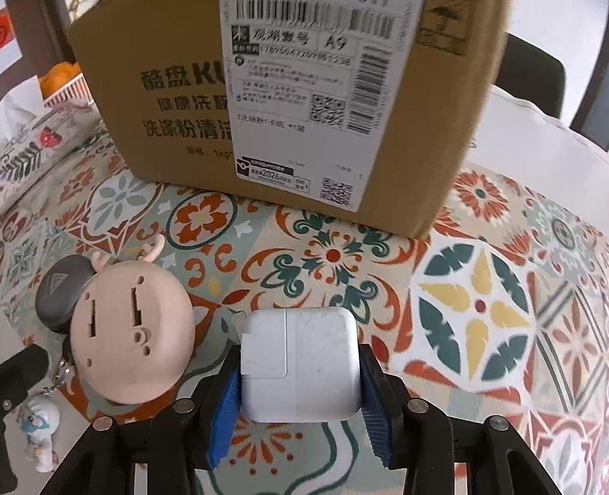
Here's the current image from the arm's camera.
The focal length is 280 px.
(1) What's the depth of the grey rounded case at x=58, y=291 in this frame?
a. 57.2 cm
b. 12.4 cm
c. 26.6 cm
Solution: b
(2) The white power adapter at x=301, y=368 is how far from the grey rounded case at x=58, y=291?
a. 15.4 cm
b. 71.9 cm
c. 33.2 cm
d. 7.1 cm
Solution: a
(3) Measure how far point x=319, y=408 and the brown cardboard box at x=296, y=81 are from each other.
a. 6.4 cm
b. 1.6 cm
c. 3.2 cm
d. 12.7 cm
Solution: d
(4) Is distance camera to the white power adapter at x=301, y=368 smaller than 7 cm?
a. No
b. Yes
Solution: a
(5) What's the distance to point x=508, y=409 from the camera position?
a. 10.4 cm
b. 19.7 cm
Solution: a
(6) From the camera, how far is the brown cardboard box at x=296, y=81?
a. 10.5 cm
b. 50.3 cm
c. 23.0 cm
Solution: a
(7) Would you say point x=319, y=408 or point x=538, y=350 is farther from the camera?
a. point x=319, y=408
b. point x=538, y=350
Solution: b
